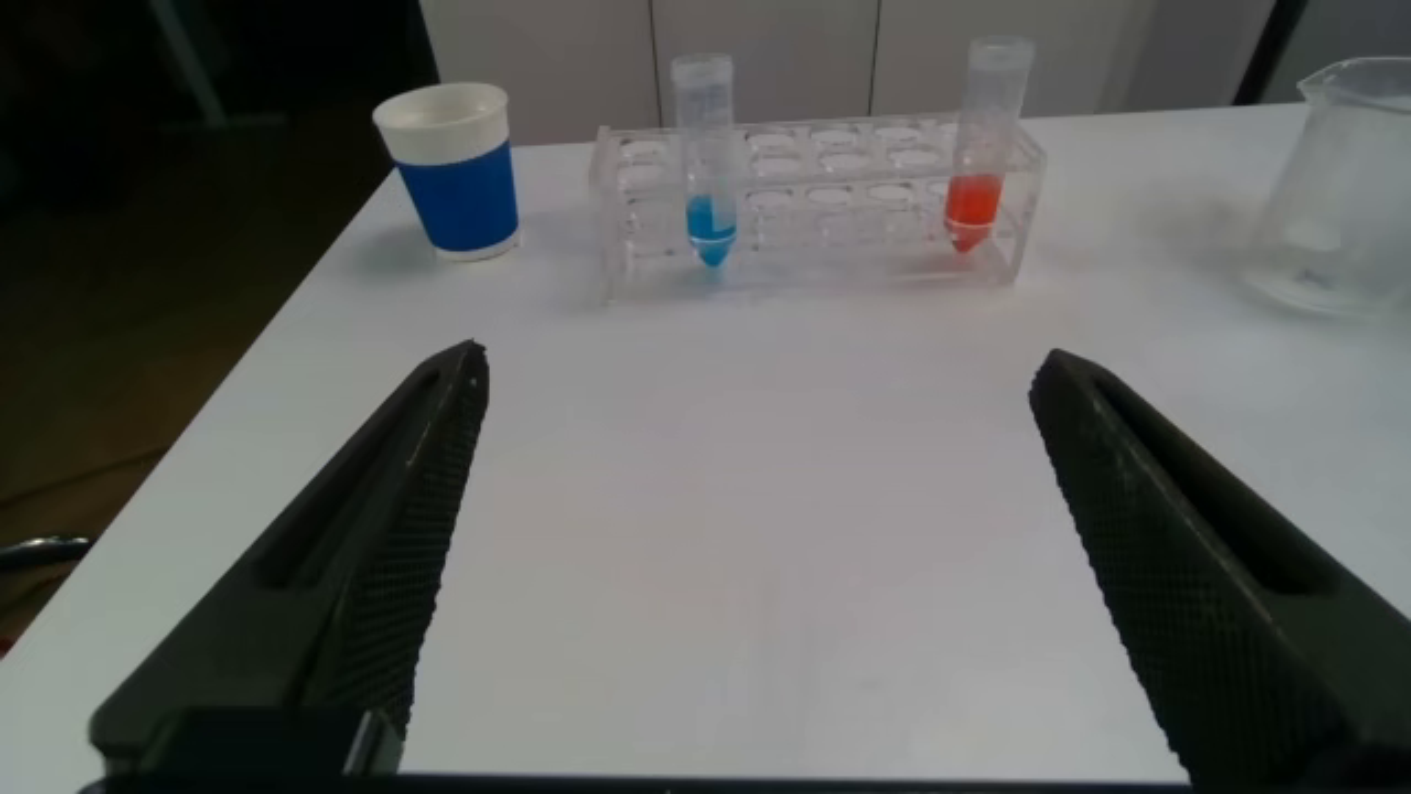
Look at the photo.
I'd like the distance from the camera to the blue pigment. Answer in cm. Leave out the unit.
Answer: 39.6
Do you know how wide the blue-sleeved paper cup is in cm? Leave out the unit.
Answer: 6.3
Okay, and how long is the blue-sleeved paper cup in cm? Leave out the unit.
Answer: 10.6
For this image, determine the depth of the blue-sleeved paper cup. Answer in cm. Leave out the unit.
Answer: 42.7
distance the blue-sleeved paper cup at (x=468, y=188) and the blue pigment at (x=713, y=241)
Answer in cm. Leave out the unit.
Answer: 15.4
